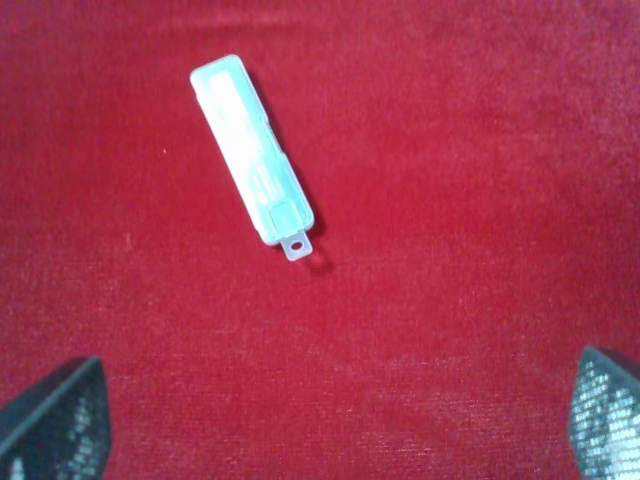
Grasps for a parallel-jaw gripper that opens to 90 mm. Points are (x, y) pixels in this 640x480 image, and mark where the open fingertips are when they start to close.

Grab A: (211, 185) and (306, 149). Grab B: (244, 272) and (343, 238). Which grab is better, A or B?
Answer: A

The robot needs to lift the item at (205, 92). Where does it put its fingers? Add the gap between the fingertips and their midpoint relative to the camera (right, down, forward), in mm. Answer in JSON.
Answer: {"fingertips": [[216, 182], [298, 146]], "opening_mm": 58, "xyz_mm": [-42, -49, 395]}

